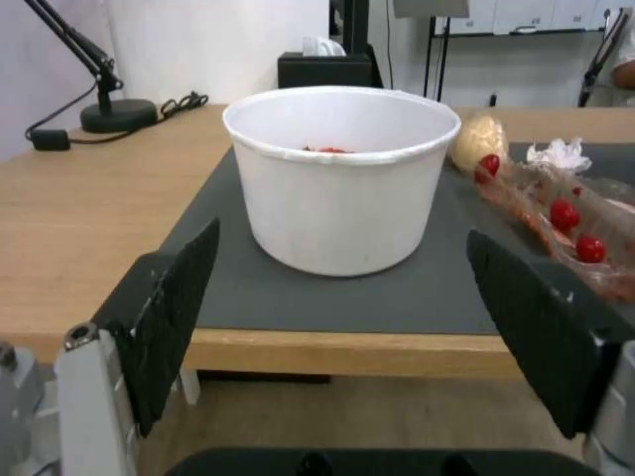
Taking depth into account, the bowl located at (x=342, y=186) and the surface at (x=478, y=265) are 13 cm apart.
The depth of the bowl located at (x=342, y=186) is 24 cm.
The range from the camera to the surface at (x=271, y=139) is 39 cm.
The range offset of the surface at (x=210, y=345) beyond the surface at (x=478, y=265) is 13 cm.
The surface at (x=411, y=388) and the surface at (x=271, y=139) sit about 104 cm from each other.
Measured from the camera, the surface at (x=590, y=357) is 7 cm away.
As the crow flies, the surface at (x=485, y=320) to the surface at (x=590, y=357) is 19 cm.
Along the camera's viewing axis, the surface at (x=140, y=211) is 39 cm out.
